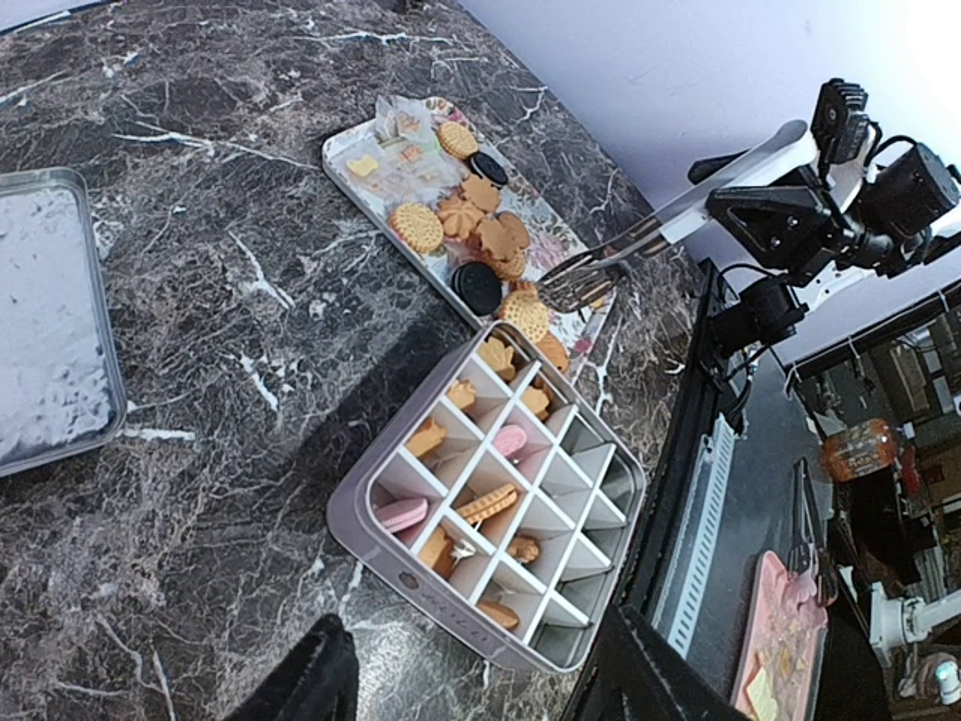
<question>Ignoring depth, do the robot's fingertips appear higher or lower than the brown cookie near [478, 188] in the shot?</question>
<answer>lower</answer>
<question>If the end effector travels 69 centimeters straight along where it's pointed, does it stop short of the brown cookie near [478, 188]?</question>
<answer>no</answer>
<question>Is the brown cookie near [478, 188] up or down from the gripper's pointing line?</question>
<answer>up</answer>
